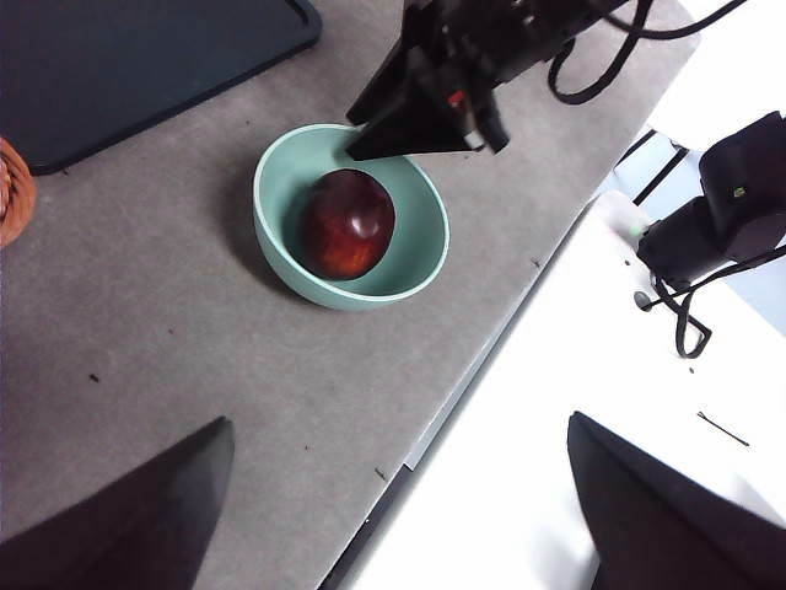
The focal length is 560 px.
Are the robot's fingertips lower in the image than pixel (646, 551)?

No.

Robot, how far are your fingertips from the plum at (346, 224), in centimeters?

20.7 centimeters from the fingertips.

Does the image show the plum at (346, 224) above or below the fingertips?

In the image, the plum at (346, 224) is above the fingertips.

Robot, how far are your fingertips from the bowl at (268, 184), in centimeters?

24.6 centimeters from the fingertips.

